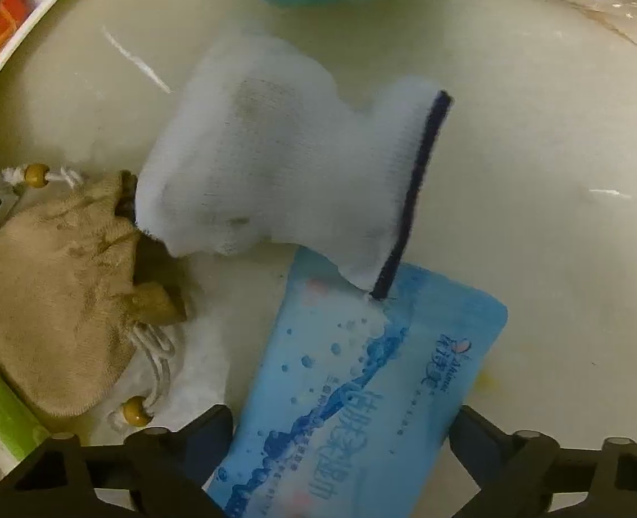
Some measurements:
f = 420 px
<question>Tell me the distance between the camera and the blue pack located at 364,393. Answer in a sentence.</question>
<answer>Judging by eye, the blue pack located at 364,393 is 4.9 in from the camera.</answer>
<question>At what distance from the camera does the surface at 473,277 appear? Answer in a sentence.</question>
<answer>The camera is separated from the surface at 473,277 by 5.6 in.</answer>
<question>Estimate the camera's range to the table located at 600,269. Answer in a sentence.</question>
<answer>The table located at 600,269 sits 5.5 in from the camera.</answer>
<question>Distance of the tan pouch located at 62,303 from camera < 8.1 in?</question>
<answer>yes</answer>
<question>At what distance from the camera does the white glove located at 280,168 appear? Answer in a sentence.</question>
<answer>Along the camera's viewing axis, the white glove located at 280,168 is 4.1 in out.</answer>
